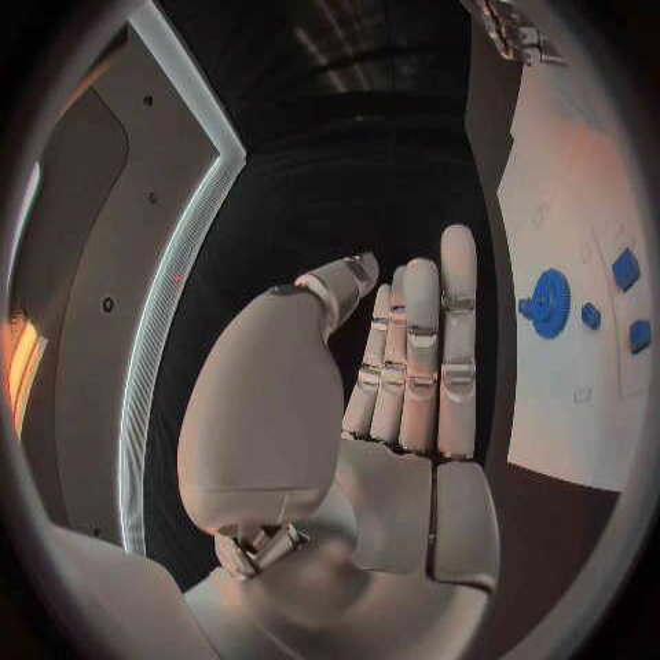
Q1. So how far away from us is the spot at x=202, y=234 in this picture?
A1. ~151 centimeters

Q2. Distance of the spot at x=215, y=178 relative to the spot at x=212, y=193?
A2. ~15 centimeters

Q3. Distance of the spot at x=200, y=238 from the lens?
A3. ~150 centimeters

Q4. Estimate the true distance between the spot at x=200, y=238 and the spot at x=173, y=286.
A4. ~45 centimeters

Q5. From this vantage point, how far off is the spot at x=215, y=178?
A5. ~152 centimeters

Q6. Estimate the distance from the camera to the spot at x=212, y=193.
A6. ~152 centimeters

Q7. How far from the camera would you say the spot at x=228, y=187 is?
A7. ~161 centimeters

Q8. Compute the norm of the vector from the spot at x=202, y=234 to the spot at x=228, y=187.
A8. ~50 centimeters

